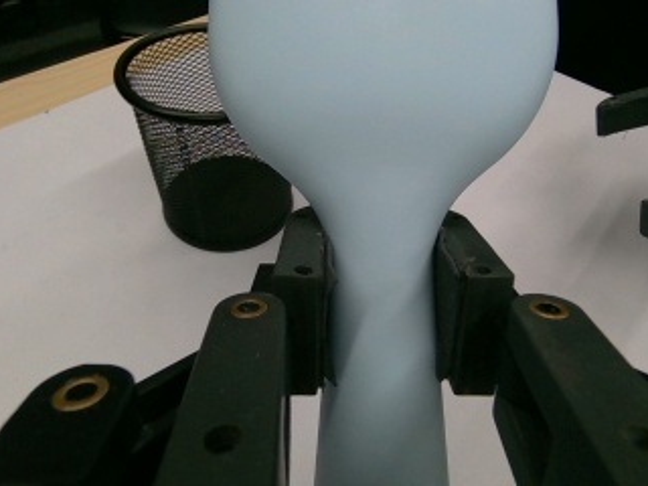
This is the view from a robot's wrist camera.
Question: Tell me the distance from the viewpoint to the spot at [77, 345].
Answer: Approximately 8.9 inches

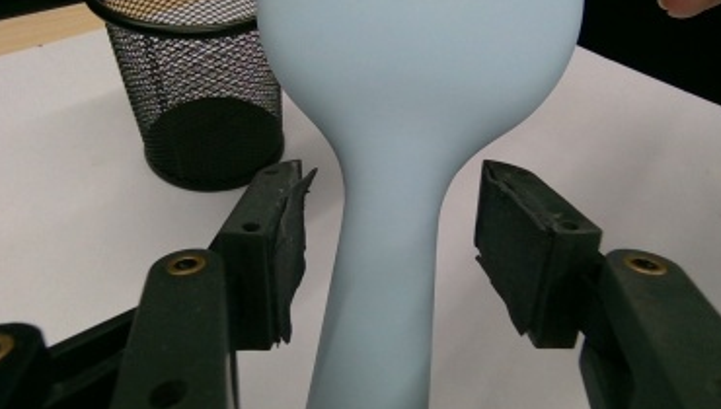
Question: Tell me the distance from the viewpoint to the spot at [96, 240].
Answer: Approximately 8.3 inches

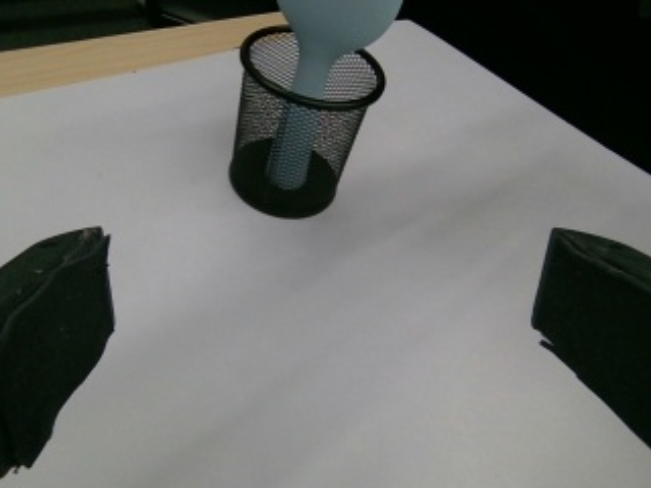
Question: Tell me the distance from the viewpoint to the spot at [7, 27].
Answer: Approximately 55.7 inches

